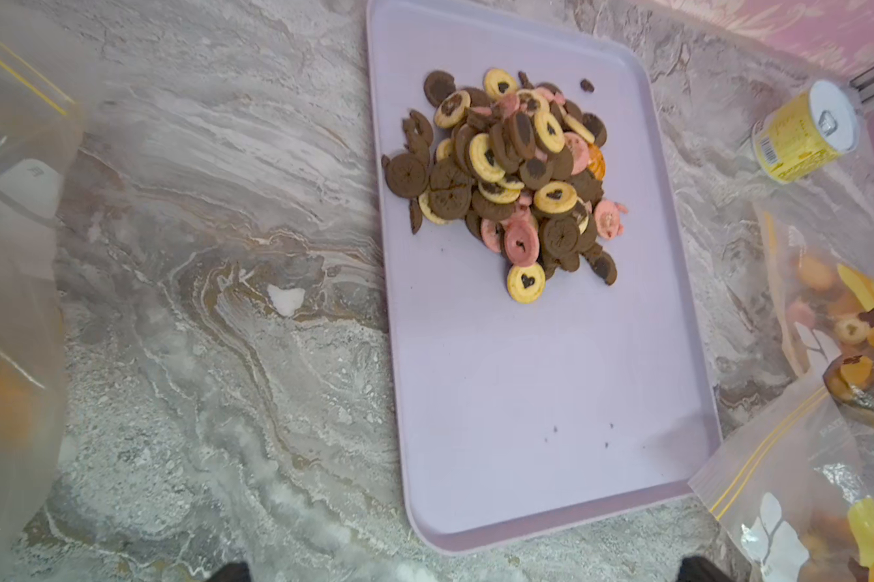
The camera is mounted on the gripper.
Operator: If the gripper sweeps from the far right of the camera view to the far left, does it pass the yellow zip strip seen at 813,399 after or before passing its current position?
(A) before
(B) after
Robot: A
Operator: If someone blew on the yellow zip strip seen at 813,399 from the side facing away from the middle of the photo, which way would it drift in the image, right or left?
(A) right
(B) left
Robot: B
